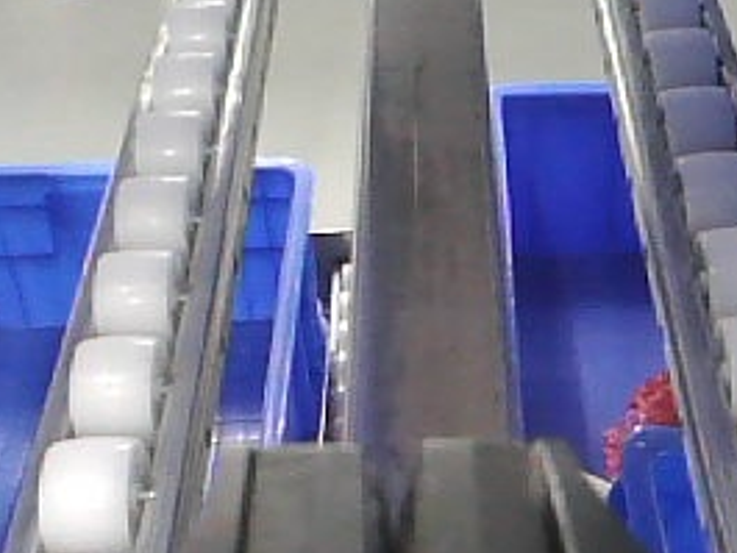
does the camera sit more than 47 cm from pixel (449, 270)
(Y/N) N
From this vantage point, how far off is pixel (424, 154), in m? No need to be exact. 0.42
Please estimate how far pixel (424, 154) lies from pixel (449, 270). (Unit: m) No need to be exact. 0.07
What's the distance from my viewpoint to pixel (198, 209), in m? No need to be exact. 0.45
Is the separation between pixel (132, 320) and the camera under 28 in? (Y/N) Y
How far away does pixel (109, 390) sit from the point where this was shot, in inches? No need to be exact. 15
